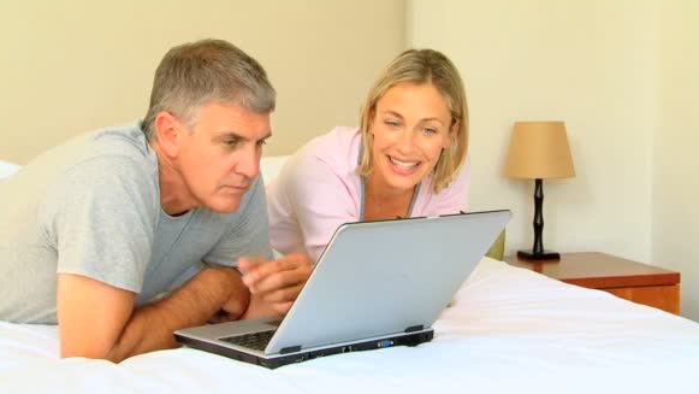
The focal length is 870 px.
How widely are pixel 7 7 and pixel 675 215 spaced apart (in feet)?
7.98

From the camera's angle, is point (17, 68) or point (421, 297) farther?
point (17, 68)

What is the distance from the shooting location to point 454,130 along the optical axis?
1.94 meters

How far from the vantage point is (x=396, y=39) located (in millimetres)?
2962

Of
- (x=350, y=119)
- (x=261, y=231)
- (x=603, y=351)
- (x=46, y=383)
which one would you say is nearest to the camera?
(x=46, y=383)

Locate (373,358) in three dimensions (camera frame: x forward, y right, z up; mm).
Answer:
(1219, 34, -227)

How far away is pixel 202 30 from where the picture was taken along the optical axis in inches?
105

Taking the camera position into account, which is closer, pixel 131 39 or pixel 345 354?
pixel 345 354

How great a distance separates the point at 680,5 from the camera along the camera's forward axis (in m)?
3.23

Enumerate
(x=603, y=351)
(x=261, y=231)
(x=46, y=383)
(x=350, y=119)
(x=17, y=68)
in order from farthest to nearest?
(x=350, y=119) > (x=17, y=68) > (x=261, y=231) > (x=603, y=351) > (x=46, y=383)

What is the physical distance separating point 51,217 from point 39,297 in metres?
0.24

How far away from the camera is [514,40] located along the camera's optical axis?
10.5ft

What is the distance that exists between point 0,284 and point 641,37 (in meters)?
2.68

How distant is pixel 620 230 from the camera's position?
3427mm

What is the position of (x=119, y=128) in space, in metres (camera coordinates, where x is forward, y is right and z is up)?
(1.39, -0.37, 0.11)

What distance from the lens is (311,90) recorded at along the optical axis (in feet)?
9.35

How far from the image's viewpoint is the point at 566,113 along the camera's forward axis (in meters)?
3.29

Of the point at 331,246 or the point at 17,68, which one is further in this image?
the point at 17,68

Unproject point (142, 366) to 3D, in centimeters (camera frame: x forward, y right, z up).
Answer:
(115, -27, -22)

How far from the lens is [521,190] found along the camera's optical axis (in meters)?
3.27

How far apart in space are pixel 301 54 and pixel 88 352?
176cm

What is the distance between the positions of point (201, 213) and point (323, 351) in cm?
40

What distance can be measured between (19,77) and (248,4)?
723mm
